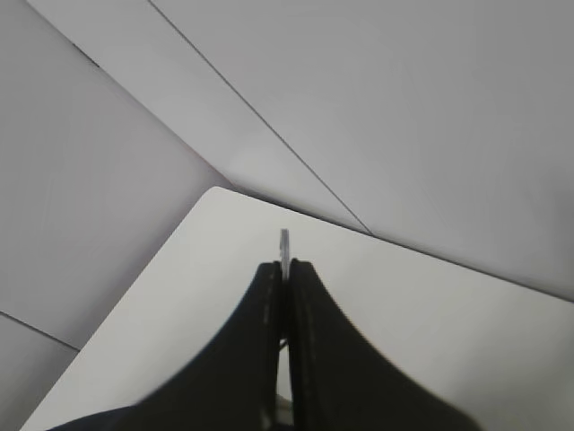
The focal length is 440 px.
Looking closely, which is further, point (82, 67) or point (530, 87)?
point (82, 67)

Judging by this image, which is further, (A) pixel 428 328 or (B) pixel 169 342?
(B) pixel 169 342

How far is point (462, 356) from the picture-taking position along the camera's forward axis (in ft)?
0.911

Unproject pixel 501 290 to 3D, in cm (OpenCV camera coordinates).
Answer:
(13.8, 5.9, 28.8)

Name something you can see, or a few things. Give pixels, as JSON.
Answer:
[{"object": "thin metal ring", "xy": [285, 245]}]

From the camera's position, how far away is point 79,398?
1.975 feet

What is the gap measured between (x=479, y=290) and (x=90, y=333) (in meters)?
0.660

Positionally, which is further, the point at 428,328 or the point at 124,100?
the point at 124,100

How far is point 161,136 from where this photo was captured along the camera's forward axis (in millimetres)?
720

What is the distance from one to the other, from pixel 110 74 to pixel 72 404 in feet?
1.516

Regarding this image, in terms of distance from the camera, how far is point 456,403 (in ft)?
0.861

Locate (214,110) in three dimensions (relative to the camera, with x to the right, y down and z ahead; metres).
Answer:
(-0.070, -0.083, 0.416)

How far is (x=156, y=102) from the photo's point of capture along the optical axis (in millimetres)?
591

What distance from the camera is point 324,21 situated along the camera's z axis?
18.4 centimetres

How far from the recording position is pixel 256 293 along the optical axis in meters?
0.097

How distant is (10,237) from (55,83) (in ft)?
0.765

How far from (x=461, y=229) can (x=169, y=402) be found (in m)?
0.246

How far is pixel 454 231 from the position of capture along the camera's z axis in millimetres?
283
